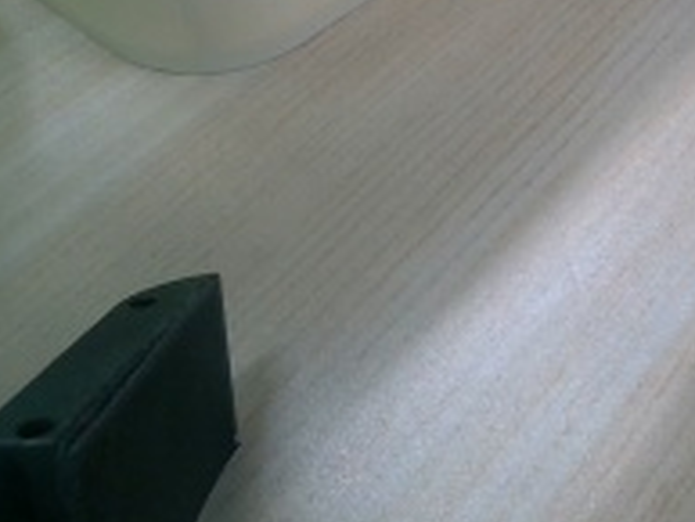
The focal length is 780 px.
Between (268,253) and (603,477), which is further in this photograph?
(268,253)

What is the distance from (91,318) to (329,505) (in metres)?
0.04

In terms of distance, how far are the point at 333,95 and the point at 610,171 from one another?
4.9 centimetres

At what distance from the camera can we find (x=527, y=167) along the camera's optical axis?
124mm

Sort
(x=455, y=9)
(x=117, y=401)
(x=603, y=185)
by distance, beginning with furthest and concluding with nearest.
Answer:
(x=455, y=9) → (x=603, y=185) → (x=117, y=401)

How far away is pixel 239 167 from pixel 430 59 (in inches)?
1.51

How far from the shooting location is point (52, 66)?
0.479 feet

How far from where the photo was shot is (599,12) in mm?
139

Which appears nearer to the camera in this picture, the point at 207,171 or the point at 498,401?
the point at 498,401

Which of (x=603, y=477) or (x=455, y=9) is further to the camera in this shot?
(x=455, y=9)

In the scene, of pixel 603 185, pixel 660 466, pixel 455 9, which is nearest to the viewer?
pixel 660 466

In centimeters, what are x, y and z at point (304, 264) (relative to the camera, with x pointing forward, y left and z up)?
(12.0, 0.6, -0.1)

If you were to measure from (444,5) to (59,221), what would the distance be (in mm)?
76

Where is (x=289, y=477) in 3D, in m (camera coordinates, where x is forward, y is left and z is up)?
(0.104, 0.007, -0.028)

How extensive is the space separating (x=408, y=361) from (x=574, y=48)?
0.216 feet

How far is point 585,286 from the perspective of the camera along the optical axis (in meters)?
0.11

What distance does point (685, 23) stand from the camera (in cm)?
13.5

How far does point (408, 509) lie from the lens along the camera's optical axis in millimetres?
100

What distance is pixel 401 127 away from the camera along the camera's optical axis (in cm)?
13.1

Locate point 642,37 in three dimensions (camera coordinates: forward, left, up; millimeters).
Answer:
(135, -53, 40)

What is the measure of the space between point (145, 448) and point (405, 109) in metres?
0.08

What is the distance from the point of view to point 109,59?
0.14m

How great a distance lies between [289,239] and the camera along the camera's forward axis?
0.402 feet
